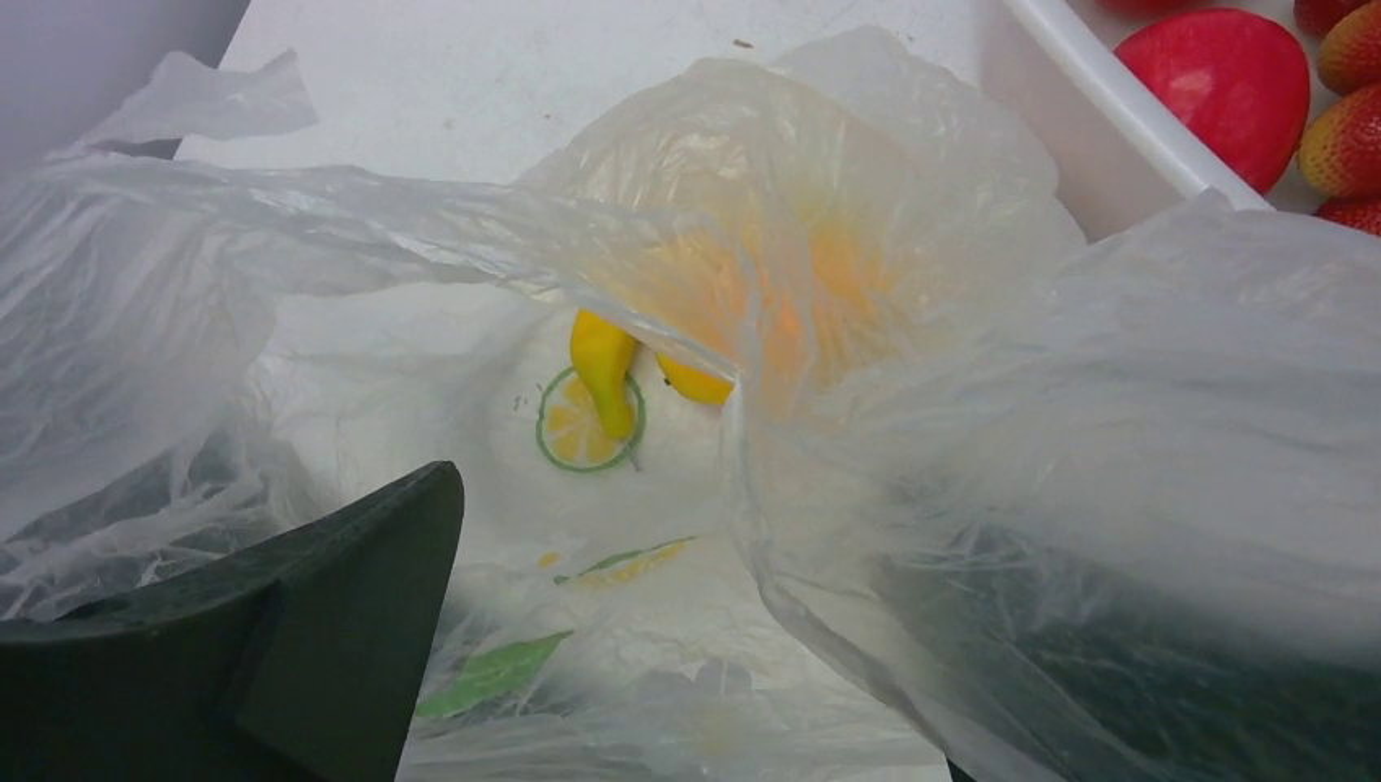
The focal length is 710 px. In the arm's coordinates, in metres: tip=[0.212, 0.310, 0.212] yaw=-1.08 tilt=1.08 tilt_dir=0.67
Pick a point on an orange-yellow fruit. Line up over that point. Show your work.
Orange-yellow fruit: pixel (1349, 52)
Spot straight below the gripper: (814, 498)
Error right in the picture ≈ 0.207 m
Error up in the picture ≈ 0.156 m
Picture right, in the arm's axes = (cos(yaw), sin(yaw)) = (cos(-1.08), sin(-1.08)) = (0.471, -0.882)
Picture up, in the arm's axes = (-sin(yaw), cos(yaw)) = (0.882, 0.471)
Move = error right × picture right + error up × picture up = 0.207 × (0.471, -0.882) + 0.156 × (0.882, 0.471) = (0.235, -0.109) m
New position = tip + move = (0.212, 0.310) + (0.235, -0.109) = (0.447, 0.201) m
Distance to move = √(0.235² + (-0.109)²) = 0.259 m
Lined up before moving (within 0.02 m)? 0.259 ≥ 0.02, so no
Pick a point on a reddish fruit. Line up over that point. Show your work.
Reddish fruit: pixel (1339, 145)
Spot straight below the gripper: (814, 498)
Error right in the picture ≈ 0.201 m
Error up in the picture ≈ 0.121 m
Picture right, in the arm's axes = (cos(yaw), sin(yaw)) = (cos(-1.08), sin(-1.08)) = (0.471, -0.882)
Picture up, in the arm's axes = (-sin(yaw), cos(yaw)) = (0.882, 0.471)
Move = error right × picture right + error up × picture up = 0.201 × (0.471, -0.882) + 0.121 × (0.882, 0.471) = (0.201, -0.120) m
New position = tip + move = (0.212, 0.310) + (0.201, -0.120) = (0.413, 0.190) m
Distance to move = √(0.201² + (-0.120)²) = 0.234 m
Lined up before moving (within 0.02 m)? 0.234 ≥ 0.02, so no
